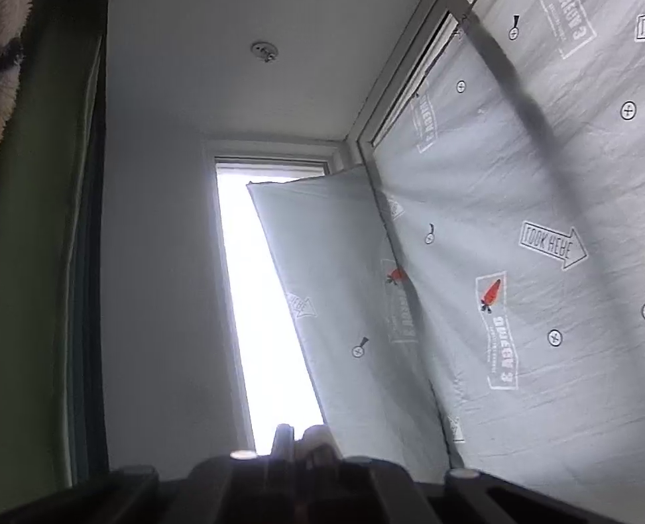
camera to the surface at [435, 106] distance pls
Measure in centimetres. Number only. 116.8
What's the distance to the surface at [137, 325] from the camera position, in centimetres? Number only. 104.3
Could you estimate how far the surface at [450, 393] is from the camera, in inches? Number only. 41.1
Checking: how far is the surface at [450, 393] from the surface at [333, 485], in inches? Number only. 40.3
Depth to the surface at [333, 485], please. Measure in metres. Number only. 0.091
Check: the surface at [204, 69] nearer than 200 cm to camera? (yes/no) yes
